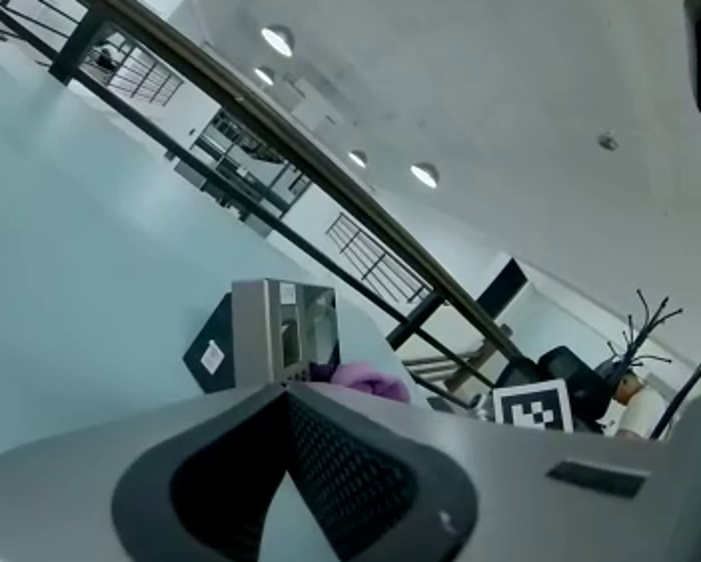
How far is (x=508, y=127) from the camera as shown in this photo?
11.767 feet

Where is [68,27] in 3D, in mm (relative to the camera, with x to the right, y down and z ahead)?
(-3404, -3079, 1887)

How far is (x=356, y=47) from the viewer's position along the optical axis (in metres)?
3.602

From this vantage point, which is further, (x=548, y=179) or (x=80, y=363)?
(x=548, y=179)

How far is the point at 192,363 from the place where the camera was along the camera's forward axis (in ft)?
0.723

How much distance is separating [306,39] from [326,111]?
172.9cm

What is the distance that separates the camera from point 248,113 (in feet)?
2.083

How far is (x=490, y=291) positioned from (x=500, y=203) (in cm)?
153.4

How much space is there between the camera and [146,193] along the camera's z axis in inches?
15.77

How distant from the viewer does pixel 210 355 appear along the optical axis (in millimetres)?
214

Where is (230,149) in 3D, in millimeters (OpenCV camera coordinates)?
(-2836, -3158, 6408)

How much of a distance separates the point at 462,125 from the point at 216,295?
470.6cm

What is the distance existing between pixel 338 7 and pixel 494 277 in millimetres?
4795

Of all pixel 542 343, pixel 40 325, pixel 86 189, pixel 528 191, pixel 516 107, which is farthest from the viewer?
pixel 542 343

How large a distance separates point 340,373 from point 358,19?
14.507ft

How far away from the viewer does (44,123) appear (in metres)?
0.261

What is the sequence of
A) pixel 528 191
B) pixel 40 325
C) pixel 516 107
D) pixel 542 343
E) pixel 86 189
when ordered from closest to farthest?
pixel 40 325
pixel 86 189
pixel 516 107
pixel 528 191
pixel 542 343

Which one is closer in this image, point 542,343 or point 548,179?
point 548,179

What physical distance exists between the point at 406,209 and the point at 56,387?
20.610 ft

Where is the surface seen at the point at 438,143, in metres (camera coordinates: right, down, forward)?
(1.529, -2.228, 4.708)

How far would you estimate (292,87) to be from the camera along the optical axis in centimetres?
529.1

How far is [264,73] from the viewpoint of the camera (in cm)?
492.5

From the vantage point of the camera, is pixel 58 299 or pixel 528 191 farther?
pixel 528 191
